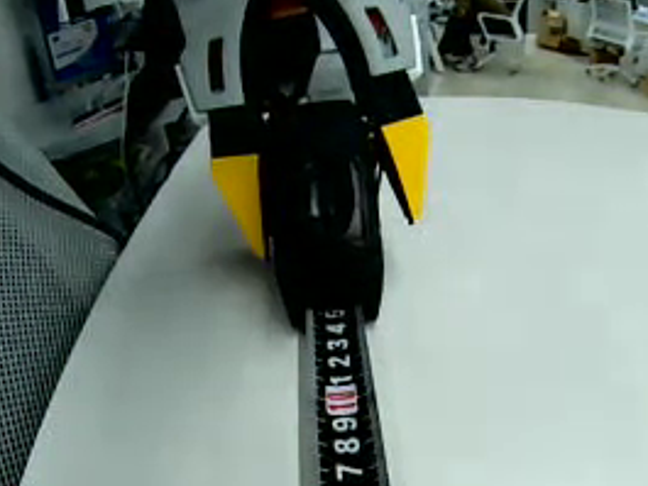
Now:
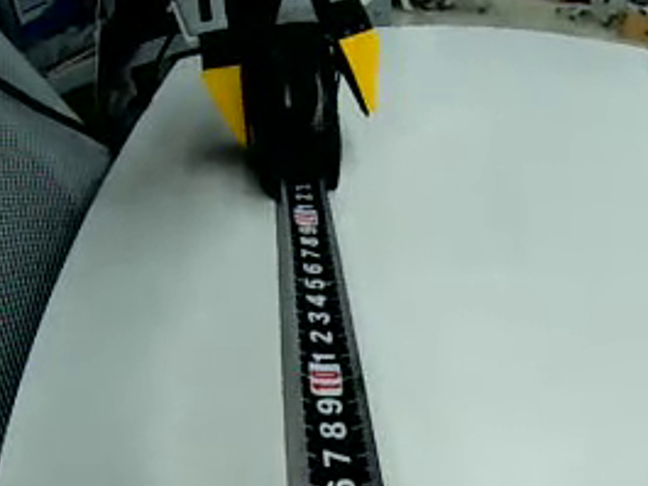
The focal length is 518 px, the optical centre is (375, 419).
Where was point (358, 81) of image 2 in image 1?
[402, 180]
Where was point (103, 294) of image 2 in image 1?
[96, 441]
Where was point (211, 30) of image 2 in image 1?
[223, 106]
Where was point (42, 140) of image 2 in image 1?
[39, 229]
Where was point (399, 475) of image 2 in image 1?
out of view
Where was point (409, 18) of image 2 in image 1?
[442, 81]
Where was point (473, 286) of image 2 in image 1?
[538, 467]
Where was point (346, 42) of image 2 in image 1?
[388, 129]
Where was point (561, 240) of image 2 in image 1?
[637, 394]
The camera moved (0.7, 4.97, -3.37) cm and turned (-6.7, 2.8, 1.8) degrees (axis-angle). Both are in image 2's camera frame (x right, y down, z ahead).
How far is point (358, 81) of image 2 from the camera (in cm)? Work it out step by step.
Same point in image 1: (402, 180)
Lens distortion: too large to triangulate
Depth: about 23.5 cm
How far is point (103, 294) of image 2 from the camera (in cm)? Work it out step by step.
Same point in image 1: (96, 441)
Lens distortion: too large to triangulate
Depth: about 21.5 cm
